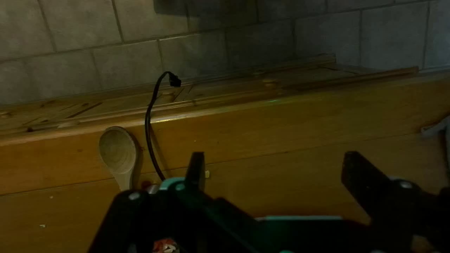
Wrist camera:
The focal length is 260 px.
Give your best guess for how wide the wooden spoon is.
Roughly 5.3 cm
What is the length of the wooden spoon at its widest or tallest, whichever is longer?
Roughly 7.7 cm
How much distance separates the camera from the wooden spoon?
Roughly 38.9 cm
